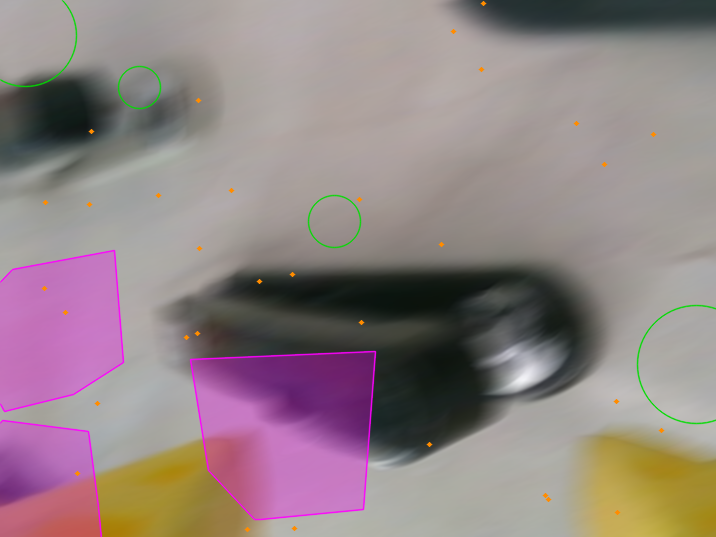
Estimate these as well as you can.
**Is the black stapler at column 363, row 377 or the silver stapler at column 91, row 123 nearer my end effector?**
black stapler

